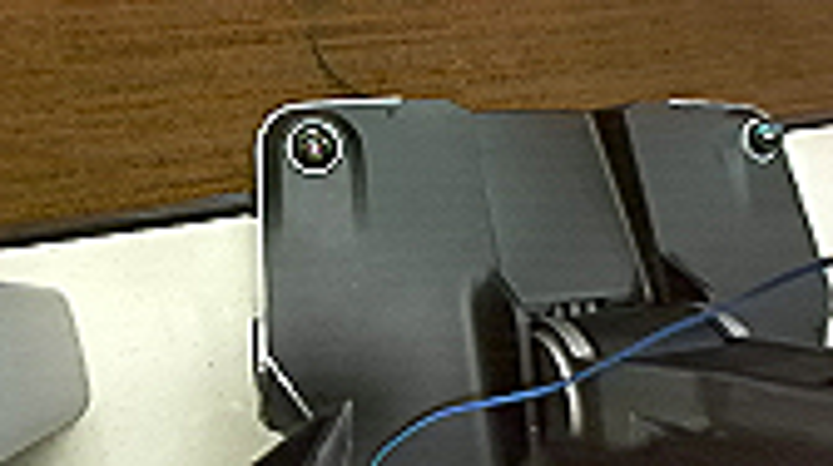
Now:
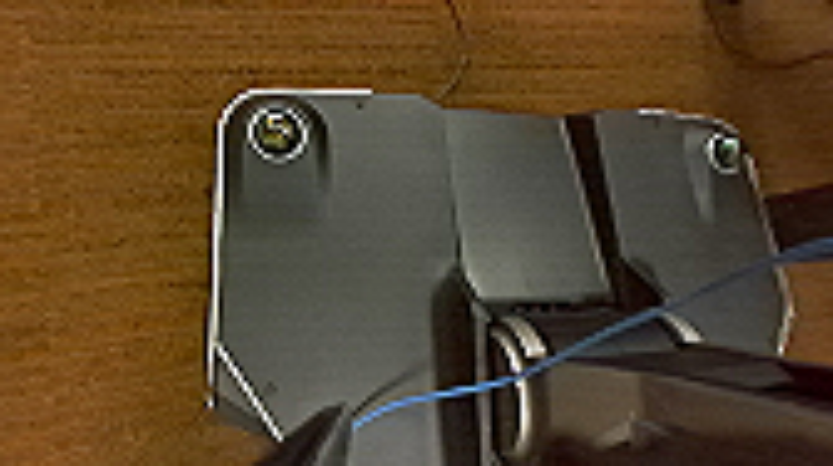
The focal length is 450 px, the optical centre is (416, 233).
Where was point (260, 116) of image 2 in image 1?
[296, 131]
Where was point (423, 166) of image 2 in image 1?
[457, 171]
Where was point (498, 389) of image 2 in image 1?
[548, 394]
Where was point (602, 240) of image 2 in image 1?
[638, 236]
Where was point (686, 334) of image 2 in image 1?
[732, 329]
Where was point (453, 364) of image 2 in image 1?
[498, 369]
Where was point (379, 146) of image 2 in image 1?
[412, 154]
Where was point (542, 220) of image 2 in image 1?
[577, 219]
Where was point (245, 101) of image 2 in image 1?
[281, 116]
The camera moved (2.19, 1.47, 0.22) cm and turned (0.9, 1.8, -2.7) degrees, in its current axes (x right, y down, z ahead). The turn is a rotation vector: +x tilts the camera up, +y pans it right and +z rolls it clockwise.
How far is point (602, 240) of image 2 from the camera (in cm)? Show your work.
Match in image 1: (638, 236)
Lens distortion: small
With the camera's turn undone = (638, 236) rotated by (-0.9, -1.8, 2.7) degrees = (620, 253)
Parallax in x = 620 - 602 = 18 px
Pixels from centre = 620 - 416 = 204 px
Depth = (focal length * move right - pixels from centre * move ahead) / parallax = (450 * 2.19 - 204 * 0.22) / 18 = (985.5 - 44.88) / 18 = 940.62 / 18 = 52.3 cm
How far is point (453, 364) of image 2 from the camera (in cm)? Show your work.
Match in image 1: (498, 369)
Lens distortion: small
With the camera's turn undone = (498, 369) rotated by (-0.9, -1.8, 2.7) degrees = (477, 379)
Parallax in x = 477 - 453 = 24 px
Pixels from centre = 477 - 416 = 61 px
Depth = (focal length * move right - pixels from centre * move ahead) / parallax = (450 * 2.19 - 61 * 0.22) / 24 = (985.5 - 13.42) / 24 = 972.08 / 24 = 40.5 cm
